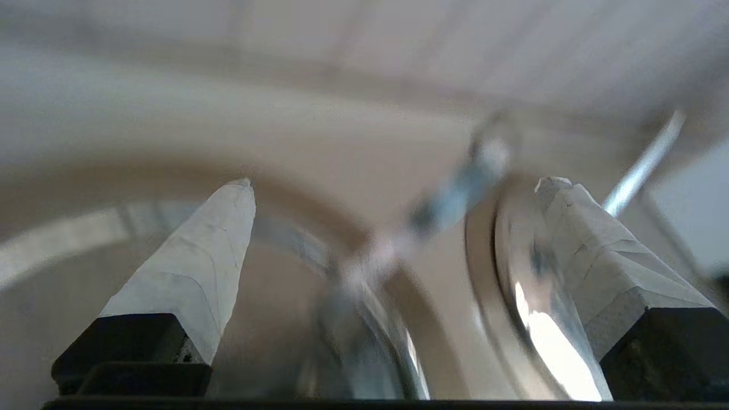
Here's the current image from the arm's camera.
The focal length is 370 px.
In the depth comparison of the spot at (433, 385) and the spot at (569, 390), the closer one is the spot at (433, 385).
The camera's distance to the spot at (524, 269) is greater than its distance to the spot at (429, 390) by 10.3 centimeters.
The spot at (563, 370) appears at a camera distance of 28.9 centimeters.
The camera sees the spot at (529, 288) at a depth of 32.4 centimeters.
